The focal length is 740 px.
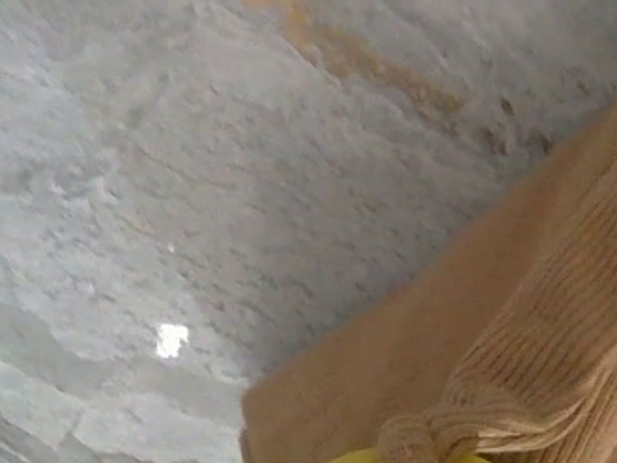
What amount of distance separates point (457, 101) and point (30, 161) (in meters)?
0.107

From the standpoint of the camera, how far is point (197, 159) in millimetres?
187

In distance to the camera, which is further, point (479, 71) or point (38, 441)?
point (38, 441)

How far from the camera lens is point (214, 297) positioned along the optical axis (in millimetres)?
198

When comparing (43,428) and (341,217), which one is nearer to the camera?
(341,217)

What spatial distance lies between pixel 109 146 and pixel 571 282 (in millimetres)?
122

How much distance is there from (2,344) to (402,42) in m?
0.131

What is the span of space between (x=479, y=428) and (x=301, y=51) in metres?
0.112

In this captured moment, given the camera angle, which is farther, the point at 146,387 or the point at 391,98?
the point at 146,387

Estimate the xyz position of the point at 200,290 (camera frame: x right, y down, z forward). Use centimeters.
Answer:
(-2.8, 1.5, 19.7)

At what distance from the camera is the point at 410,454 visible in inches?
3.34

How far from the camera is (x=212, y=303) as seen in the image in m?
0.198

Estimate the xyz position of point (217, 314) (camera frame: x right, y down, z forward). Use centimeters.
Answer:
(-2.3, 2.2, 19.9)

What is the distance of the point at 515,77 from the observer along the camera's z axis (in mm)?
177

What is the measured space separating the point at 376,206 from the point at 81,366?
0.297ft

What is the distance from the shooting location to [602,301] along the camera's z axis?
10.5cm

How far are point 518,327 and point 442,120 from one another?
8.4 centimetres

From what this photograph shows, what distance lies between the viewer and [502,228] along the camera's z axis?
0.178 m

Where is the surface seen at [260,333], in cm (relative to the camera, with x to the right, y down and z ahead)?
(-1.2, 2.7, 20.0)

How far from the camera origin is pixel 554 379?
10.2cm

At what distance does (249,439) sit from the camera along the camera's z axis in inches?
7.65
